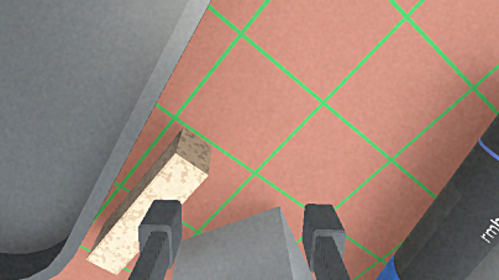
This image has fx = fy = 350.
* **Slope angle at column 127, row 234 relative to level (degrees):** 0
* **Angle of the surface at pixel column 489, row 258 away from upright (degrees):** 42
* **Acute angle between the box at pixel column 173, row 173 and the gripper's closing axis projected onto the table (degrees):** 52
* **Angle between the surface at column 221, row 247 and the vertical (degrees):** 0
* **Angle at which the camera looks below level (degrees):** 63
